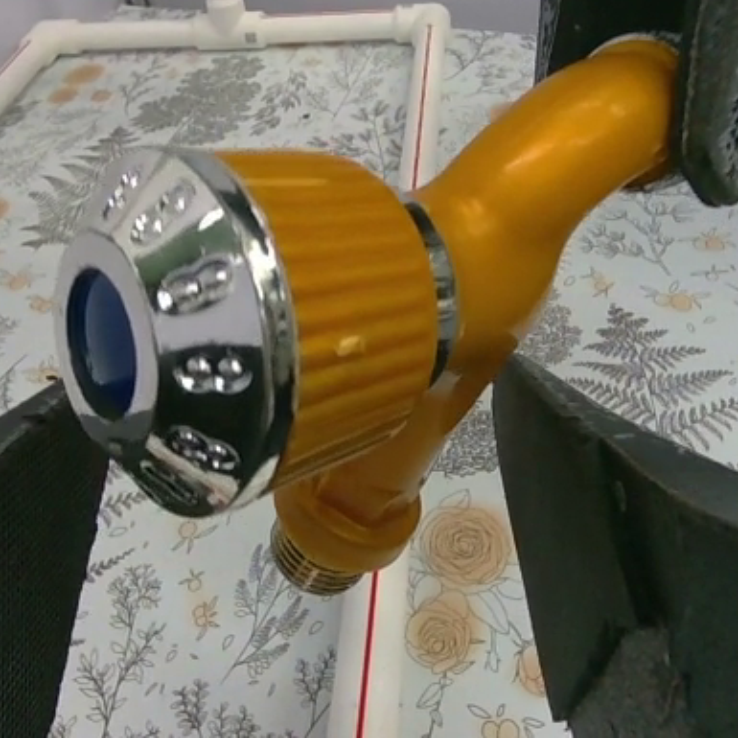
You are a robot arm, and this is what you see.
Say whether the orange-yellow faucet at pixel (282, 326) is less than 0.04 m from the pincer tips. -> No
